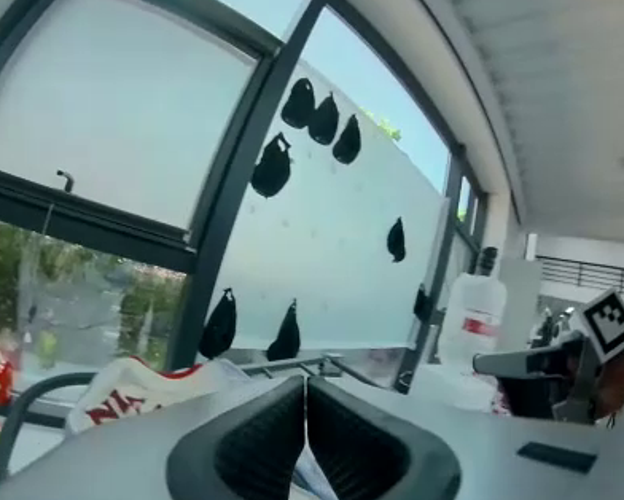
Q: Pixel (134, 301) is how far from the camera?
a) 9.5 inches b) 15.5 inches c) 25.3 inches
A: c
Q: Pixel (104, 333) is how far from the camera?
a) 46.3 inches b) 23.1 inches c) 11.5 inches d) 5.7 inches
A: b
Q: Pixel (104, 204) is how far from the camera?
a) 87.5 inches b) 41.9 inches c) 9.6 inches d) 20.1 inches
A: d
Q: Pixel (473, 223) is how far from the camera?
a) 289.1 inches b) 96.7 inches c) 55.9 inches d) 167.2 inches
A: b
Q: Pixel (379, 236) is how far from the camera?
a) 109.7 inches b) 53.1 inches c) 25.7 inches
A: b
Q: Pixel (101, 336) is how far from the camera?
a) 11.5 inches b) 2.9 inches c) 5.8 inches d) 22.8 inches
A: d
Q: does pixel (395, 123) exceed 40 inches in distance from the camera
a) Yes b) No
A: a
